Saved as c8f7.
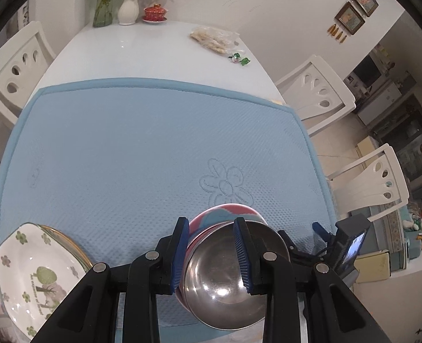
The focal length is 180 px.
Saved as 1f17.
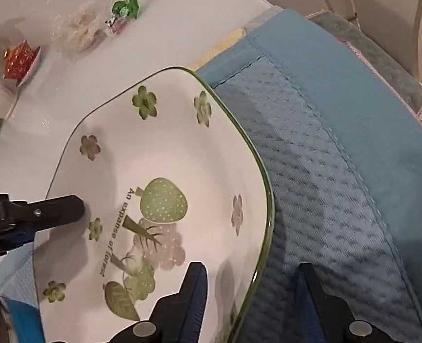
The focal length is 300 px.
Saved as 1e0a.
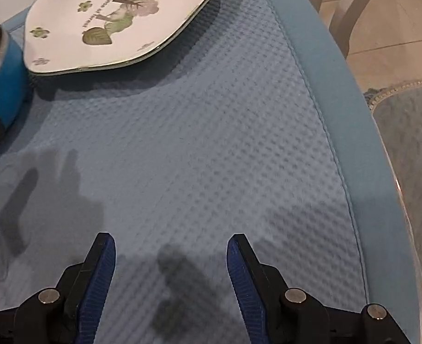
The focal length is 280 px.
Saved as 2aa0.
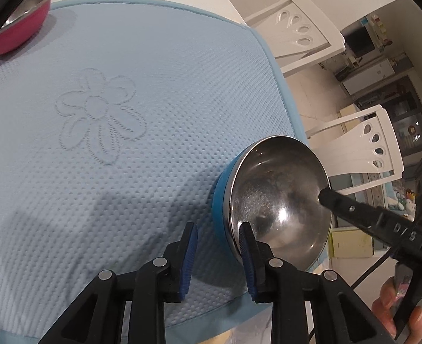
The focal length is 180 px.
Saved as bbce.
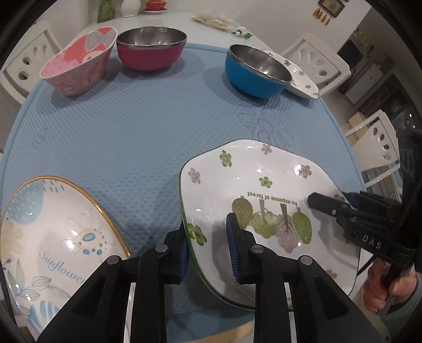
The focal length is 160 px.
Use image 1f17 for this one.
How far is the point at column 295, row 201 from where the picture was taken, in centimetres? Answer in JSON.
{"answer_cm": 12.6}
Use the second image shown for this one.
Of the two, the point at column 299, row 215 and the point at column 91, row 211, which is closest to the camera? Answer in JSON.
{"answer": "point at column 299, row 215"}
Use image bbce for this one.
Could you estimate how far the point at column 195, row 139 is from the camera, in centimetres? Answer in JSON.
{"answer_cm": 18.6}
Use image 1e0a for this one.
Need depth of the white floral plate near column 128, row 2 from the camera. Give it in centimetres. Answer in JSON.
{"answer_cm": 22.1}
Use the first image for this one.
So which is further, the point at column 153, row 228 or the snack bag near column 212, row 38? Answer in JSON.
{"answer": "snack bag near column 212, row 38"}
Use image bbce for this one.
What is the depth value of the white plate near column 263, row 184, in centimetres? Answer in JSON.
{"answer_cm": 15.0}
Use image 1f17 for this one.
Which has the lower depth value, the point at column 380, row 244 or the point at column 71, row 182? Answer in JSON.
{"answer": "point at column 380, row 244"}
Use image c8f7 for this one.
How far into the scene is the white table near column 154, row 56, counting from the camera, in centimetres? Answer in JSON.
{"answer_cm": 41.4}
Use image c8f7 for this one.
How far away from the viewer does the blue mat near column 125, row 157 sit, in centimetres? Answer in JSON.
{"answer_cm": 25.6}
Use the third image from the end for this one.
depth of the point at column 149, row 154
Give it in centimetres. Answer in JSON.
{"answer_cm": 17.9}
